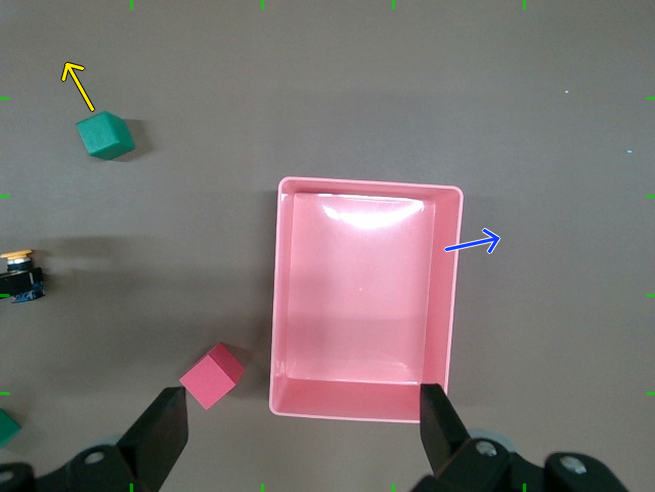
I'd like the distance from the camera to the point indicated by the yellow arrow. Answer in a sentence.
Along the camera's viewing axis, the point indicated by the yellow arrow is 23.7 inches out.

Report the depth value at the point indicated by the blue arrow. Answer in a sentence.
The camera is separated from the point indicated by the blue arrow by 24.1 inches.

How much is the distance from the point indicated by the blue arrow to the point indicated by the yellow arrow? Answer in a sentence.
The distance from the point indicated by the blue arrow to the point indicated by the yellow arrow is 28.1 inches.

